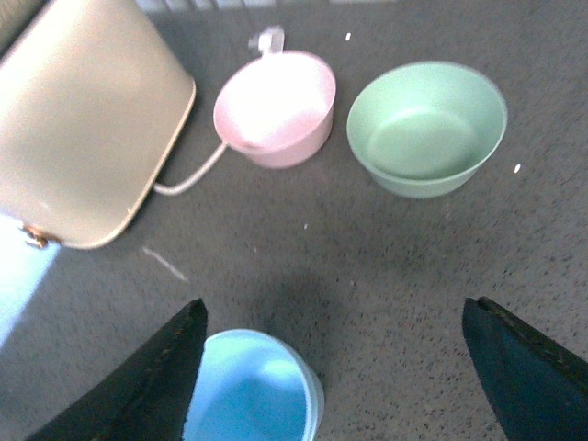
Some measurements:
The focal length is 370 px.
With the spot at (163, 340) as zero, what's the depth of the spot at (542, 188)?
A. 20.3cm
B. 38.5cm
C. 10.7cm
A
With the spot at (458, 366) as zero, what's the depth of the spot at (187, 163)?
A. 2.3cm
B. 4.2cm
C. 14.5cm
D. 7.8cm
C
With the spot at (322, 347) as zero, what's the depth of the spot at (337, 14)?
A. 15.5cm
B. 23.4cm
A
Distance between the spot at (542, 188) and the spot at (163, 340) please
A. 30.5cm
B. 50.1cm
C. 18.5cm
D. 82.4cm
A
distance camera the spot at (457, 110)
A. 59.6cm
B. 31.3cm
B
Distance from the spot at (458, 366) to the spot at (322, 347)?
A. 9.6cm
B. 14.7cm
A
